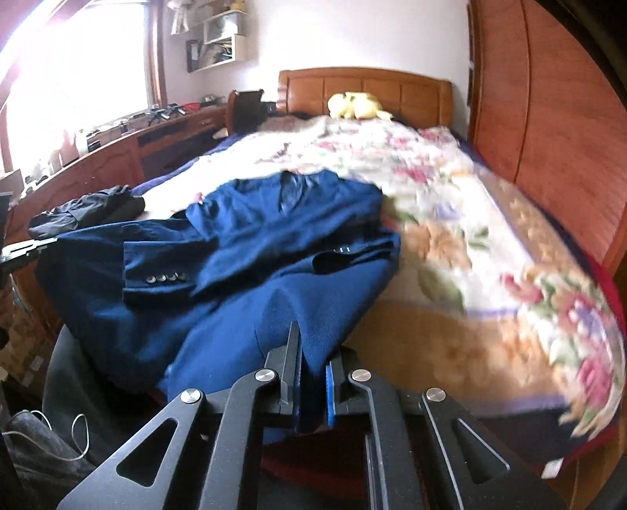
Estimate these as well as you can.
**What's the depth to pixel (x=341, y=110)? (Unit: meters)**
Around 1.462 m

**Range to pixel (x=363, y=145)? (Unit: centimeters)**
Around 109.1 cm

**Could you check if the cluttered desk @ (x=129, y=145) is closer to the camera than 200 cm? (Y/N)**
Y

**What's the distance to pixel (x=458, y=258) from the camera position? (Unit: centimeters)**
Around 40.6 cm

